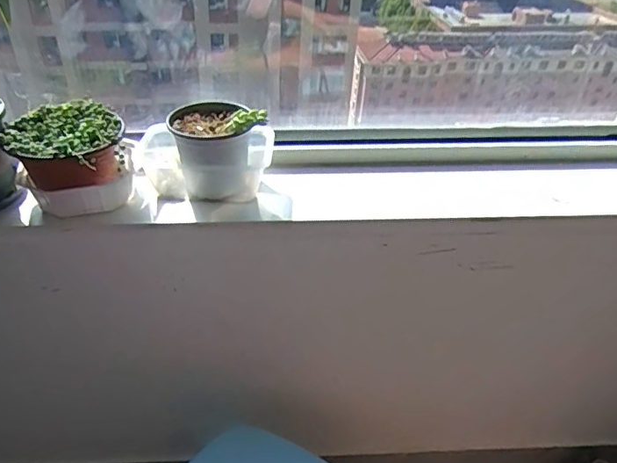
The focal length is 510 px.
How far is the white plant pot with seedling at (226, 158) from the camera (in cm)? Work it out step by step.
Edges: (168, 130), (272, 131)
Actual size ≈ 13.1 cm
Apparent size = √((272 − 168)² + (131 − 130)²) = 104 px
Distance = focal length × actual size ÷ apparent size = 510 × 13.1 ÷ 104 = 64.2 cm
